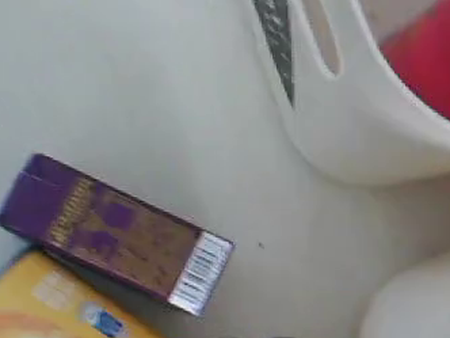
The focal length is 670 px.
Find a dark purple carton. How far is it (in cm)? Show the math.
Location: (63, 209)
Endpoints: (14, 187), (215, 282)
Apparent size = √((215 − 14)² + (282 − 187)²) = 222 px
Physical size ≈ 8.3 cm
Distance from the camera = focal length × physical size ÷ apparent size = 670 × 8.3 ÷ 222 = 25.0 cm
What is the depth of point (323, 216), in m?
0.319
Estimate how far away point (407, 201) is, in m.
0.327
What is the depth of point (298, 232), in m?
0.316
